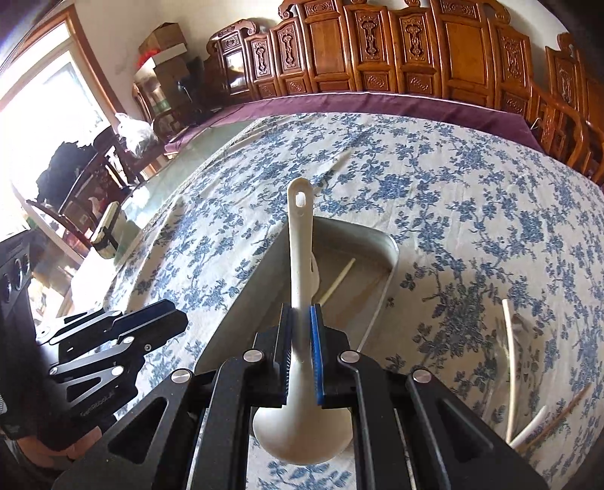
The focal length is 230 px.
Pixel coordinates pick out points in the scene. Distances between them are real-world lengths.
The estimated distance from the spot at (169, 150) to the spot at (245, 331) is 60.3 inches.
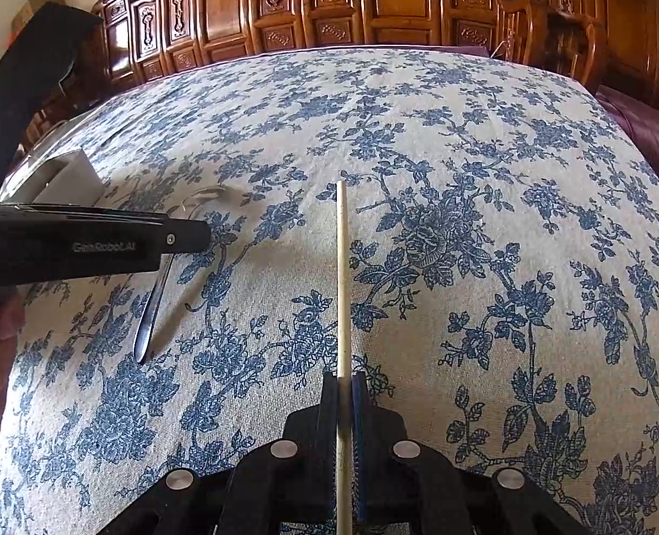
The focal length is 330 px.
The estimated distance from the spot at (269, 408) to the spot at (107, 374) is 3.8 inches.
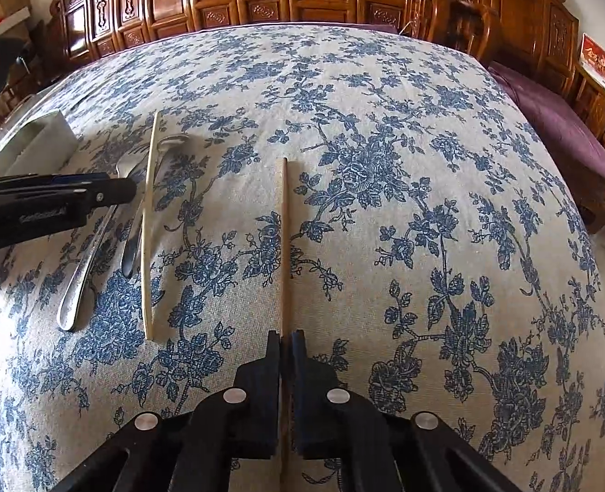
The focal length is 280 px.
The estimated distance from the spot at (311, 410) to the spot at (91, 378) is 5.1 inches.
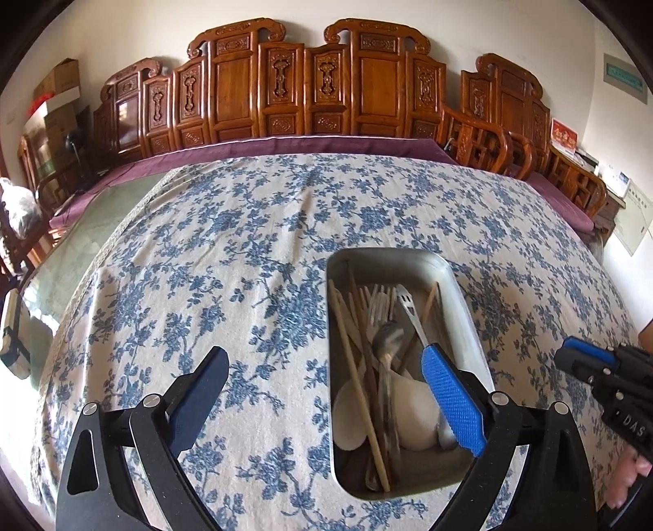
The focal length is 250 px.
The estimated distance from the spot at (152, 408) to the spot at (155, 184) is 24.7 inches.
